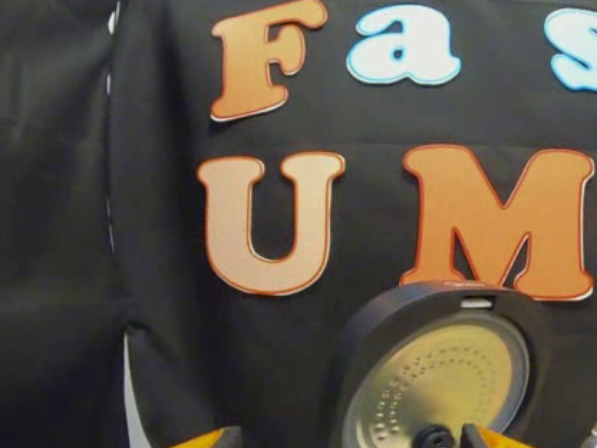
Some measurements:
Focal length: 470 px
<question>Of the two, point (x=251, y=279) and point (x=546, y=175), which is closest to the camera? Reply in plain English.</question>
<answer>Should be point (x=546, y=175).</answer>
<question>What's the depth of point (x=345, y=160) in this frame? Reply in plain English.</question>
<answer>Close to 86.5 cm.</answer>
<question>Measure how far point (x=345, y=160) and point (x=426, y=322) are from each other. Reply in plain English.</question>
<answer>It comes to 58.2 cm.</answer>
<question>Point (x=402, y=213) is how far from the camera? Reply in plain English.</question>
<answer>81.8 cm or so.</answer>
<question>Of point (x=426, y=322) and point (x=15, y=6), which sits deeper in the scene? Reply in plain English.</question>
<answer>Probably point (x=15, y=6).</answer>
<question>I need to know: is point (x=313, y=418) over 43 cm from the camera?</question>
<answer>yes</answer>
